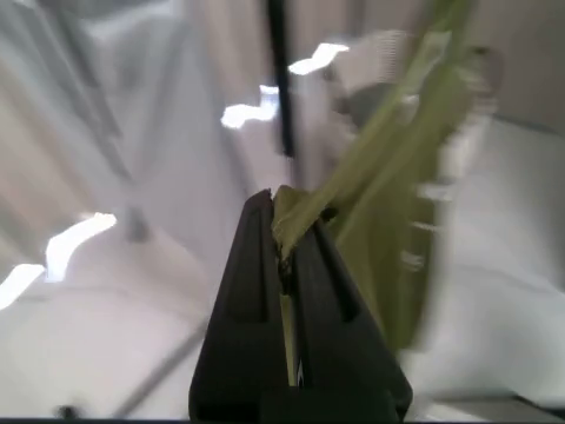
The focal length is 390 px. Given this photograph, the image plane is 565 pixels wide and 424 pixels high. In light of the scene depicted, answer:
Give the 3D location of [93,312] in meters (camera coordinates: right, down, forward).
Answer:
(-0.565, 0.302, 1.088)

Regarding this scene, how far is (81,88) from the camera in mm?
1028

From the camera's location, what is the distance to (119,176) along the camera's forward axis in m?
1.27

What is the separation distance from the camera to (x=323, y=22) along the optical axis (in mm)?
1728

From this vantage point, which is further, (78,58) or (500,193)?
(500,193)

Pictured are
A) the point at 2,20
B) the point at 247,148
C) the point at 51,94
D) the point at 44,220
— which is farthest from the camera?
the point at 247,148

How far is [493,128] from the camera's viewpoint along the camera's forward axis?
1.39 m

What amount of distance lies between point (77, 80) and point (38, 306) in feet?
2.29

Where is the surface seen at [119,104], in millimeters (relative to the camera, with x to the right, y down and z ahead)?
(-504, -334, 1136)

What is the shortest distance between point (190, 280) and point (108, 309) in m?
0.26

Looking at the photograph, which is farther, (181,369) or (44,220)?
(44,220)

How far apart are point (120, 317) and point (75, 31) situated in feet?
2.62

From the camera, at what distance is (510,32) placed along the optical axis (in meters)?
1.30

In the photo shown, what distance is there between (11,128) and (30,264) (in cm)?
45.6

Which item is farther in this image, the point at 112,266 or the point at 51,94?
the point at 112,266

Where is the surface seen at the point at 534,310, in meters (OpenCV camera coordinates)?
(0.612, 0.240, 0.997)

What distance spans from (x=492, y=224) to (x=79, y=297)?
1.25 m

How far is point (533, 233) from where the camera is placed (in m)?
1.12

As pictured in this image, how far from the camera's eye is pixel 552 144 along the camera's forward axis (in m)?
1.32

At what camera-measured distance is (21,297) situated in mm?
1139

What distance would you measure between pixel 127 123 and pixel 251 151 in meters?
0.47

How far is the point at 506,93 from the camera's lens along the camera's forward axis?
4.667 ft

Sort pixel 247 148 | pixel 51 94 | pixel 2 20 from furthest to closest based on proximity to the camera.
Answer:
pixel 247 148
pixel 51 94
pixel 2 20
